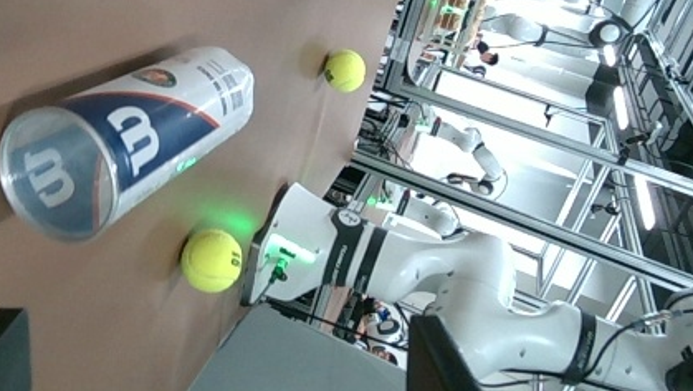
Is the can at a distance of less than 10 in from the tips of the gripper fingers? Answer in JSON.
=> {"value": true}
